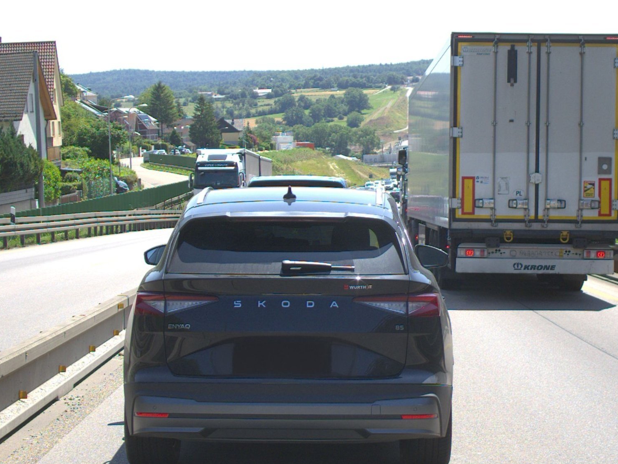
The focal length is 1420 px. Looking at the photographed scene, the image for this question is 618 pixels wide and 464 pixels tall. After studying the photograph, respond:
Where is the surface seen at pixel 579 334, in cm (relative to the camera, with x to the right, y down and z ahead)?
(313, 118, 1644)

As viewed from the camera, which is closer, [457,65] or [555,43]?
[555,43]

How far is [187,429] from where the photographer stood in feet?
22.8

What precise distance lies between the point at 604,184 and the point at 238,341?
1448 cm

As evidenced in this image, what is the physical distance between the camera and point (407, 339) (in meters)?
6.98

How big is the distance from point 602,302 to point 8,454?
13.7m

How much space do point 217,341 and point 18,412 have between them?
3035 mm

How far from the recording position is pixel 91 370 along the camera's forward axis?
12.0 metres

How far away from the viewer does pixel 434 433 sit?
700 centimetres

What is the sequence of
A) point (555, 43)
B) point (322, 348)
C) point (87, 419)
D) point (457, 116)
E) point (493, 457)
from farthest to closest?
point (457, 116) > point (555, 43) > point (87, 419) > point (493, 457) > point (322, 348)

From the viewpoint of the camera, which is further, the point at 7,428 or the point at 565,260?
the point at 565,260

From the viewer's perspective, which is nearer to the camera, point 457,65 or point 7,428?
point 7,428

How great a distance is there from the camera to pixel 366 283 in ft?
22.9

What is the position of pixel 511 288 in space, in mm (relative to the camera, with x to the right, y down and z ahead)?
(3472, 962, 24359)

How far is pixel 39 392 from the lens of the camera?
10154 mm

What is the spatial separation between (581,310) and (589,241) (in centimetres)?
167

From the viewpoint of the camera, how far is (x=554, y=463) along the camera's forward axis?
27.6 ft

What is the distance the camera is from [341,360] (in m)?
7.02

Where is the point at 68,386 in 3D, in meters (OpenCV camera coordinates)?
(-1.85, 1.18, 10.96)

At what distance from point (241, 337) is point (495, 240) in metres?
14.4

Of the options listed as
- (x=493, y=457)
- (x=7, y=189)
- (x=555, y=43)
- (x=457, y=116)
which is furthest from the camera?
(x=7, y=189)

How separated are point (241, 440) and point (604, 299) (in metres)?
16.0

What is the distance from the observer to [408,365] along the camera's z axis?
7.01 metres
